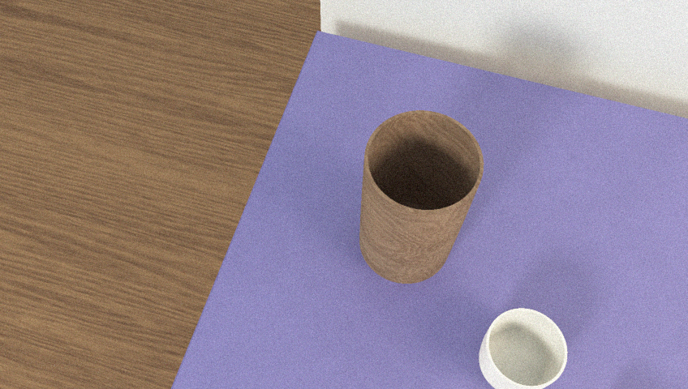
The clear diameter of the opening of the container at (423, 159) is 0.094 metres.
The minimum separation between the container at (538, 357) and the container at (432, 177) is 0.077 metres.
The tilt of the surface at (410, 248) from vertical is 0 deg.
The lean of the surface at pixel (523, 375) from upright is 90 deg.
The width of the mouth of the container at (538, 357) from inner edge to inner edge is 0.069 metres.
